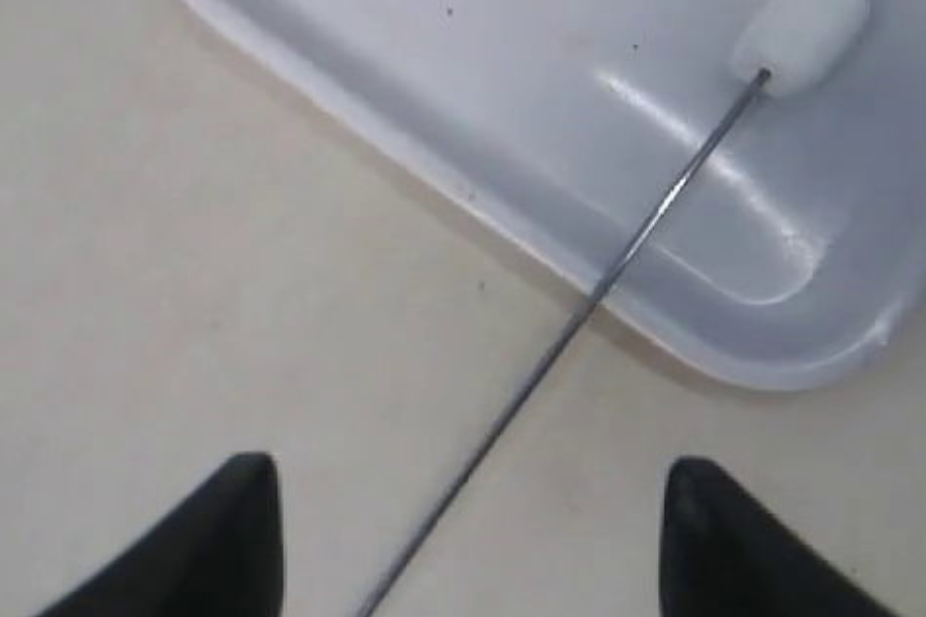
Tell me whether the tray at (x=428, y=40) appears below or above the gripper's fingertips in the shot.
The tray at (x=428, y=40) appears above the gripper's fingertips in the shot.
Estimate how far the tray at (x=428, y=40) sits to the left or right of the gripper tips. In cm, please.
The arm's lateral step to align the jaws with the tray at (x=428, y=40) is 1.0 centimetres to the left.
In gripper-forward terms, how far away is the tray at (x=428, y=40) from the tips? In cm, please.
The axial distance from the jaws to the tray at (x=428, y=40) is 13.2 centimetres.
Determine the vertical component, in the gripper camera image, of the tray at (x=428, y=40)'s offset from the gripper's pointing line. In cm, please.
In the wrist view, the vertical jog that puts the tool tip in line with the tray at (x=428, y=40) is 4.2 centimetres up.
